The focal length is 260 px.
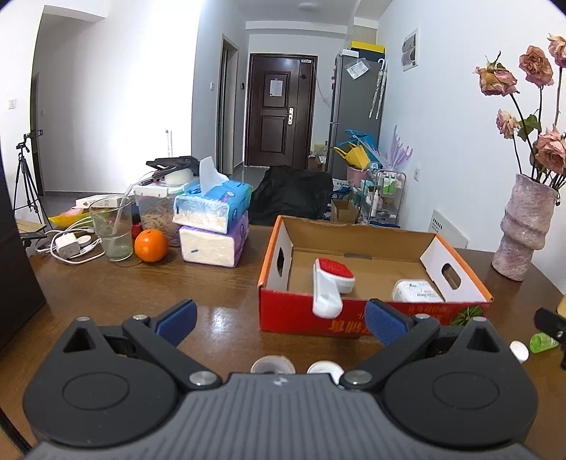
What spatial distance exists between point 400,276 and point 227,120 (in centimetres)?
381.5

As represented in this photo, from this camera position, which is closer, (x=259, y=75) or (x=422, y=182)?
(x=422, y=182)

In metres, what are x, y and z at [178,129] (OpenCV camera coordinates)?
(-1.060, -1.086, 2.399)

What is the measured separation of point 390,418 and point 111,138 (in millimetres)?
3340

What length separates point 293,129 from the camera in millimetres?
4343

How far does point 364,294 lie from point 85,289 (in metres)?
0.462

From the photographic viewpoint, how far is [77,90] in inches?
85.81

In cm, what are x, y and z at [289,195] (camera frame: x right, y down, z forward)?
(4.9, -26.6, 173.3)

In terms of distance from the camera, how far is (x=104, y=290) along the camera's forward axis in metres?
0.353

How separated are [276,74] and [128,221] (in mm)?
4460

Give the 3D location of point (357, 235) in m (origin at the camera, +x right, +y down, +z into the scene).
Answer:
(0.143, -0.002, 0.491)

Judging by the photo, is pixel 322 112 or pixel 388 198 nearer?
pixel 388 198

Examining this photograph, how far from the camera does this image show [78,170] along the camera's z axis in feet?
8.683

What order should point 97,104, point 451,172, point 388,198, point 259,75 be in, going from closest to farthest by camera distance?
point 451,172, point 388,198, point 97,104, point 259,75

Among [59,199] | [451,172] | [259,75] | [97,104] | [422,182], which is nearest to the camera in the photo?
[451,172]

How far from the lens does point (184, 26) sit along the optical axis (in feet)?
6.266

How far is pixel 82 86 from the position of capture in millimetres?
2160

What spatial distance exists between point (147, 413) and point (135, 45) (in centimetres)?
325.5

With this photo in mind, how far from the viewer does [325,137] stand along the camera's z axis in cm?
432.3

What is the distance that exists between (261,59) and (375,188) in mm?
3460

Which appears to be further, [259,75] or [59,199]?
[259,75]

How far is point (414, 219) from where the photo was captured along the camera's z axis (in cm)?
168.5

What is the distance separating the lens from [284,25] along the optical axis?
3.333 m
